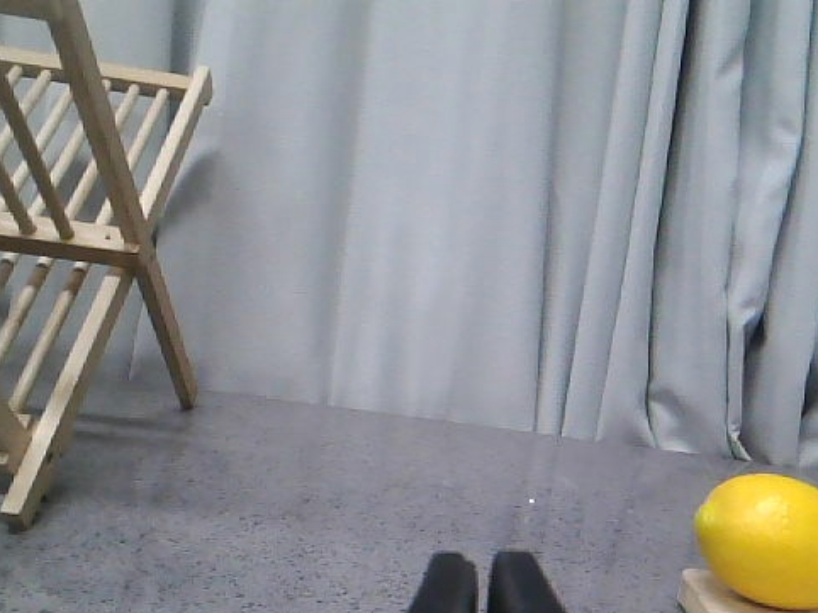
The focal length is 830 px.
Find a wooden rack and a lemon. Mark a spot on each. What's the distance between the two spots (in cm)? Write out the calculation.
Wooden rack: at (70, 136), depth ~ 68.9 cm
Lemon: at (779, 539), depth ~ 39.1 cm
Difference across the image ~ 54.6 cm
Depth difference = 68.9 - 39.1 = 29.8 cm
Total distance = sqrt(difference across the image**2 + depth difference**2) = sqrt(54.6**2 + 29.8**2) = 62.2 cm
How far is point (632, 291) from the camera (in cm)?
74.9
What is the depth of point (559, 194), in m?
0.768
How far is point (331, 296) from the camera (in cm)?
77.2
